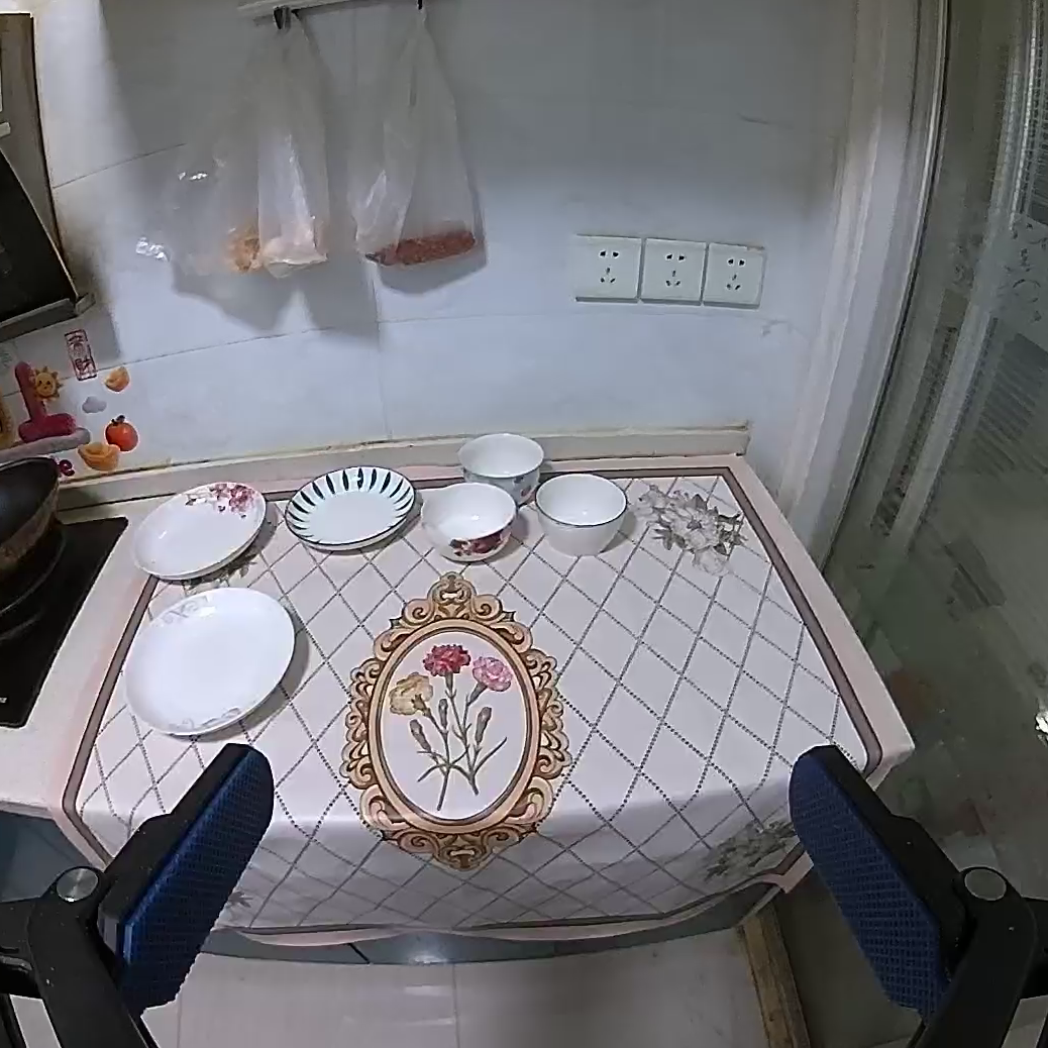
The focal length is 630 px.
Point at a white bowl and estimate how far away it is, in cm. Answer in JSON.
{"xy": [583, 507], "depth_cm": 79.9}
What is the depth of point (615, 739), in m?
0.579
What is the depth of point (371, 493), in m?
0.883
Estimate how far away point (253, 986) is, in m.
0.977
